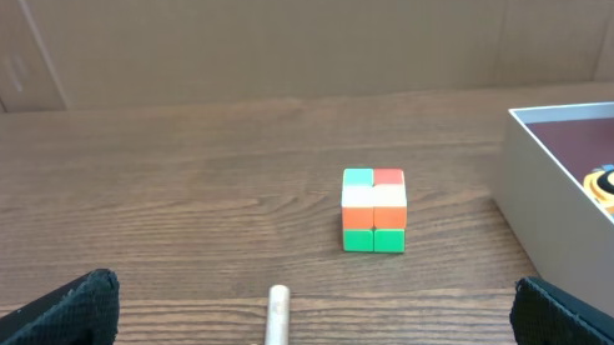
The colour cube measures 4.8 centimeters across.
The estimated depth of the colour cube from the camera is 32.0 centimeters.
